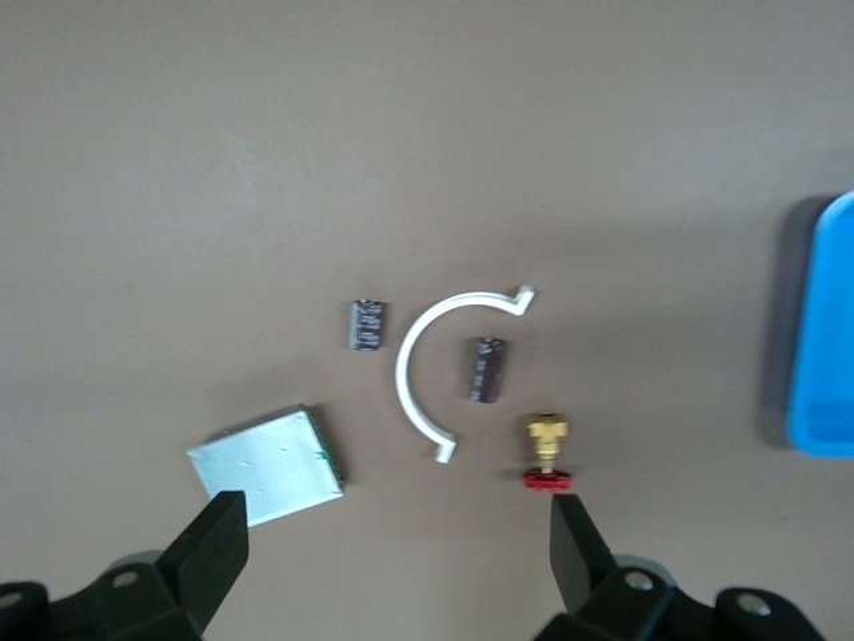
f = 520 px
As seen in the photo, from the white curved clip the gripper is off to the left.
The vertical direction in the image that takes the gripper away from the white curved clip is down.
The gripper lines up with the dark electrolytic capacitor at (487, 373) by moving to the right.
